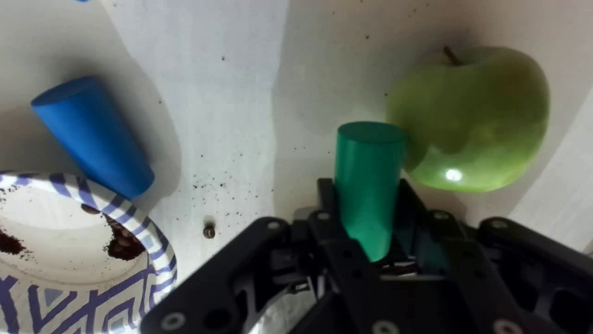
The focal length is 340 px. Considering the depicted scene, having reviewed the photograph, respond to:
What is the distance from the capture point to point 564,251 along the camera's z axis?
0.106m

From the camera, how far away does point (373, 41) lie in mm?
176

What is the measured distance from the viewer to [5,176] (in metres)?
0.155

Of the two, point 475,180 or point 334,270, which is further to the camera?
point 475,180

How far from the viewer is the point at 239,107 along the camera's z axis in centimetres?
18.9

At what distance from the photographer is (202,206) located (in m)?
0.227

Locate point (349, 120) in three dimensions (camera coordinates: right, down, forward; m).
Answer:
(0.029, -0.028, 0.202)

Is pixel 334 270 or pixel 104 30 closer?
pixel 334 270

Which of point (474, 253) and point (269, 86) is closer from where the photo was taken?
point (474, 253)

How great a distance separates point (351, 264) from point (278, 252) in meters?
0.030

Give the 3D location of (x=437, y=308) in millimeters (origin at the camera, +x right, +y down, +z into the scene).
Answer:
(35, 35, 85)

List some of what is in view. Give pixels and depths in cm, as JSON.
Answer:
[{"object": "green cylinder", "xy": [368, 160], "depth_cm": 14.0}, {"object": "green apple", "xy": [477, 120], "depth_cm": 14.4}, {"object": "patterned bowl", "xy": [160, 253], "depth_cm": 19.6}, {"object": "blue cylinder", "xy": [99, 139], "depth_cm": 16.5}]

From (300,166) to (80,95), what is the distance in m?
0.122

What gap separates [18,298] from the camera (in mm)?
231

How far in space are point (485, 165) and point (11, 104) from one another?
23.4cm

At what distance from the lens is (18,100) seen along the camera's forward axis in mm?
174

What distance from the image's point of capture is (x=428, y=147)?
0.518 ft

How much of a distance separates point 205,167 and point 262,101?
56 millimetres
